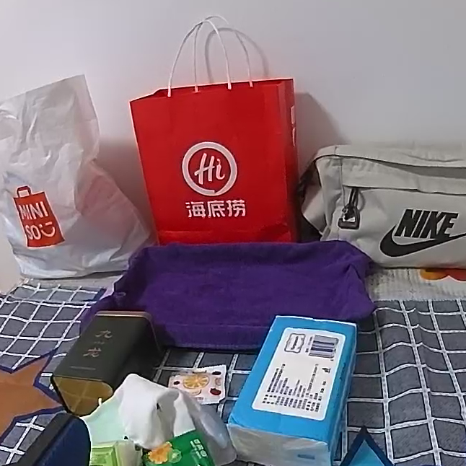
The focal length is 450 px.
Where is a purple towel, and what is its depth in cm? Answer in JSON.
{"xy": [245, 291], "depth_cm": 63.0}
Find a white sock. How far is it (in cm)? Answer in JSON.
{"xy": [155, 409], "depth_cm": 35.1}
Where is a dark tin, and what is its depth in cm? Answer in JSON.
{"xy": [104, 358], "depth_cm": 43.1}
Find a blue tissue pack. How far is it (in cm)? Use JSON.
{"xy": [296, 382], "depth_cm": 39.7}
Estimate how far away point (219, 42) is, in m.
0.64
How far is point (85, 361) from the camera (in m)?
0.43
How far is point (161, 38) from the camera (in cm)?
64.3
